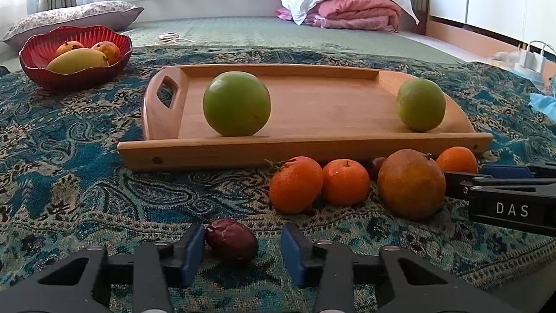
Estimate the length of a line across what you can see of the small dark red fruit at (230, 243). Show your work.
Actual span: about 2.2 cm
Edge pixels: (230, 261), (232, 219)
Span in pixels = sqrt((232 - 230)^2 + (261 - 219)^2) = 42 px
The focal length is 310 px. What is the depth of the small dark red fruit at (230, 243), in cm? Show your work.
Distance = focal length * actual span / span in pixels = 310 * 2.2 / 42 = 16.2 cm
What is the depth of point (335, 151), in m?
0.239
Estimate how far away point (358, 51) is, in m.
0.791
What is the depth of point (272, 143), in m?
0.230
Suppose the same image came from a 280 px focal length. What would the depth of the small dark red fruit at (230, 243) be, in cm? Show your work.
Distance = focal length * actual span / span in pixels = 280 * 2.2 / 42 = 14.7 cm
